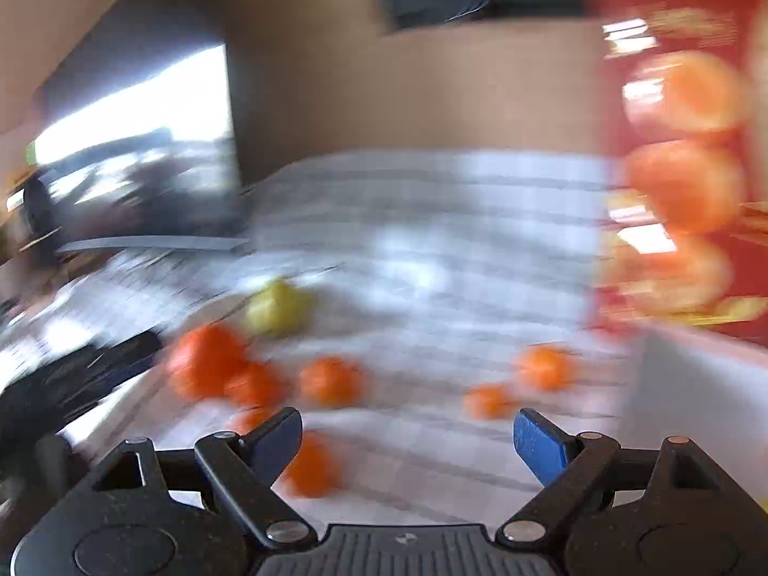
- the green fruit at (280, 309) compared to the red snack bag, nearer: red snack bag
- the green fruit at (280, 309) grasp width (centimeters): 6.9
